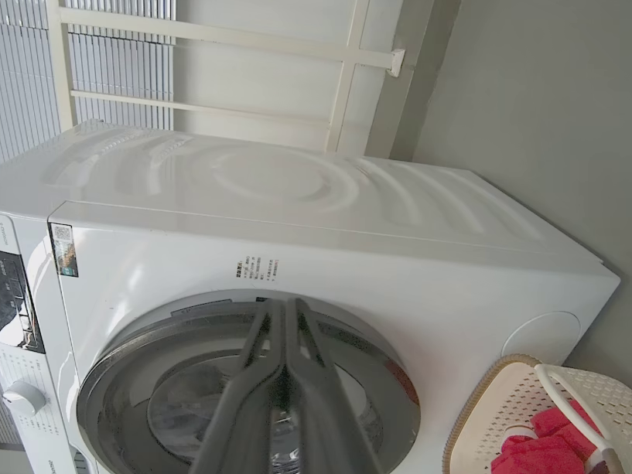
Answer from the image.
Q: What's the depth of pixel [256, 117] in this frame (millimetres)? Answer in JSON.
A: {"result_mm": 1416}
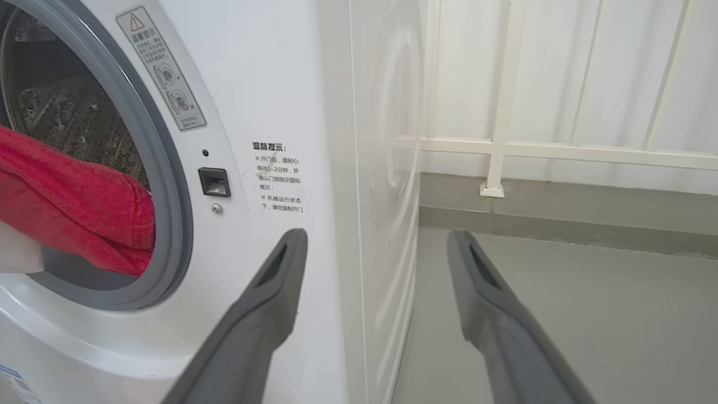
Q: What's the depth of pixel [294, 45] in this frame (millimetres)? Answer in JSON.
A: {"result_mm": 192}
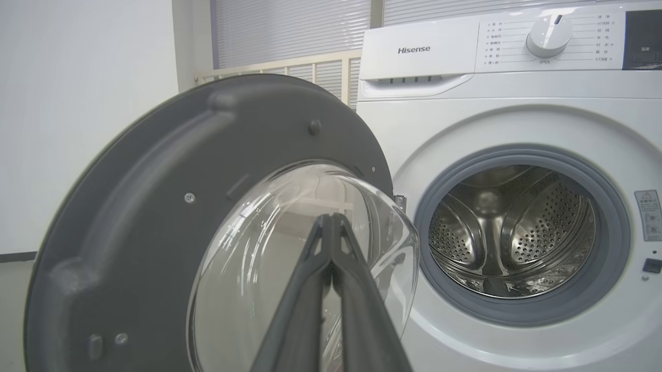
Q: What's the depth of pixel [418, 183] in this frame (millimetres)? Answer in JSON.
A: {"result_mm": 502}
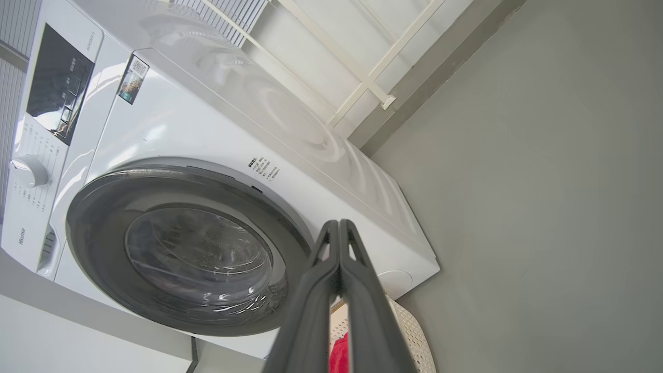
Q: What's the depth of pixel [483, 69] in this frame (millimetres)? Answer in JSON.
A: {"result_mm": 956}
